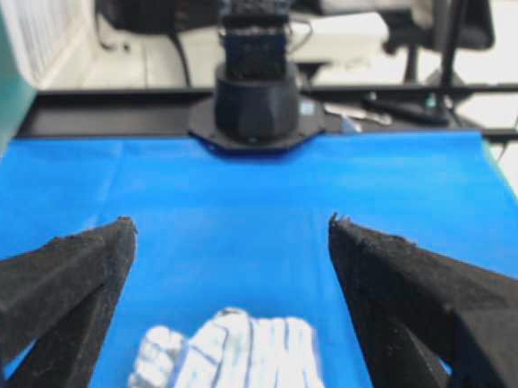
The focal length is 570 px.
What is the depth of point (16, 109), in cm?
91.5
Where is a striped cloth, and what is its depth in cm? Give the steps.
Position in the image: (242, 359)
Edges: (138, 356), (319, 357)
Size in the image = sqrt((319 - 138)^2 + (357 - 356)^2) = 181 px
Physical size ≈ 14.8 cm
Distance from the camera = focal length * physical size / size in the image = 570 * 14.8 / 181 = 46.6 cm
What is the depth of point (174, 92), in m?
0.981
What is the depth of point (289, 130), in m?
0.817
